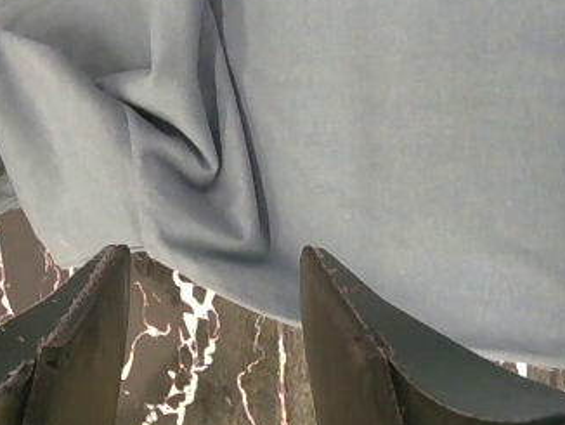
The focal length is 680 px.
Should a rope on the cloth at x=418, y=19 be pulled leftwards to centre it in the frame?
a. yes
b. no
=> a
After mirroring the image left-to-right, is the cloth at x=418, y=19 on the right or left side?
a. left
b. right
=> a
